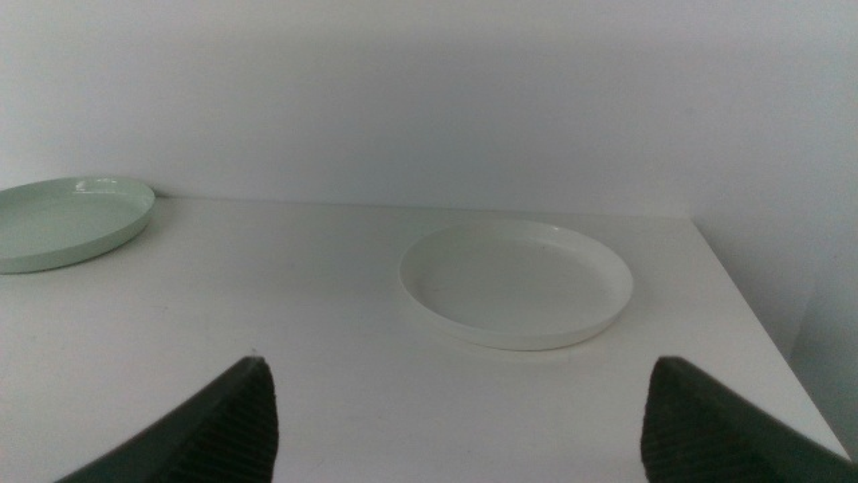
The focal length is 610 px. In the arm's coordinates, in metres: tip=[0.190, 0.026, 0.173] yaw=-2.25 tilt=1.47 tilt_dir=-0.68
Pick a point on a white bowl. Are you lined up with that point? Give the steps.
White bowl: pixel (516, 281)
Where the gripper would land if it went straight down: below the picture
Gap right in the picture: about 0.071 m
Gap up in the picture: about 0.348 m
Picture right, in the arm's axes = (cos(yaw), sin(yaw)) = (cos(-2.25), sin(-2.25)) = (-0.628, -0.778)
Picture up, in the arm's axes = (-sin(yaw), cos(yaw)) = (0.778, -0.628)
Move = gap right * picture right + gap up * picture up = 0.071 * (-0.628, -0.778) + 0.348 * (0.778, -0.628) = (0.226, -0.274) m
Goal = tip + move = (0.190, 0.026) + (0.226, -0.274) = (0.416, -0.248) m
Distance to move = sqrt(0.226^2 + (-0.274)^2) = 0.355 m
Lined up (within 0.02 m)? 0.355 >= 0.02, so no
